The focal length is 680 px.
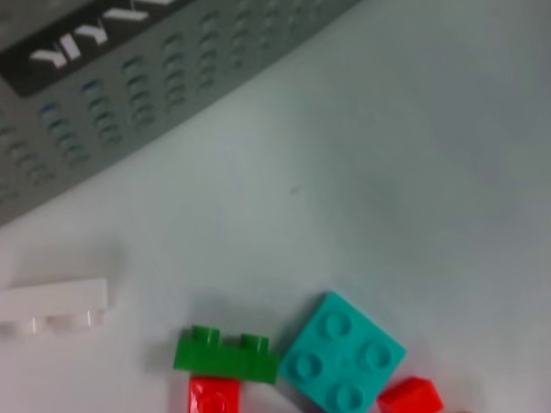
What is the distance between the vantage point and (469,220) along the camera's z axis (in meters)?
0.23

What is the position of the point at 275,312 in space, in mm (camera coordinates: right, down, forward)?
(0, 35, 222)

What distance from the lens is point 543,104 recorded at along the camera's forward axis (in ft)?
0.81

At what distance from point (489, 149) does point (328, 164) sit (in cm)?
5.8

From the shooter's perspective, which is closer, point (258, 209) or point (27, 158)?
point (27, 158)

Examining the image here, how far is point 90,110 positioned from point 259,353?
9.1cm

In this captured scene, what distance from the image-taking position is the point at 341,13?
0.23 meters

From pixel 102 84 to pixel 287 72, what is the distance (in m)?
0.10

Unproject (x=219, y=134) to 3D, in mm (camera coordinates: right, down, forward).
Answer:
(-19, -25, 229)

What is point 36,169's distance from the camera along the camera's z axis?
0.17 metres

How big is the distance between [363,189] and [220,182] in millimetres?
49

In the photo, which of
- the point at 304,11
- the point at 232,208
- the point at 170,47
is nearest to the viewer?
the point at 170,47

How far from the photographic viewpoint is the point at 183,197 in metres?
0.22

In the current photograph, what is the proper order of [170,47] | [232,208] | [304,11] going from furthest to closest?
1. [232,208]
2. [304,11]
3. [170,47]

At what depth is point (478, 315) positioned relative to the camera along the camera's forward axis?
23.0 cm

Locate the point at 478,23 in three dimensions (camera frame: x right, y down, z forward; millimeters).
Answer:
(74, -67, 248)

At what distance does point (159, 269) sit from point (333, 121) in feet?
0.26

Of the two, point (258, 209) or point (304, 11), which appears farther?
point (258, 209)

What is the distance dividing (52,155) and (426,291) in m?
0.13

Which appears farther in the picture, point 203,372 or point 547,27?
point 547,27

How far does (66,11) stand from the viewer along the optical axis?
113mm

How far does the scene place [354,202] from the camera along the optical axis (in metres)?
0.23

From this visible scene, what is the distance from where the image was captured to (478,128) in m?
0.24
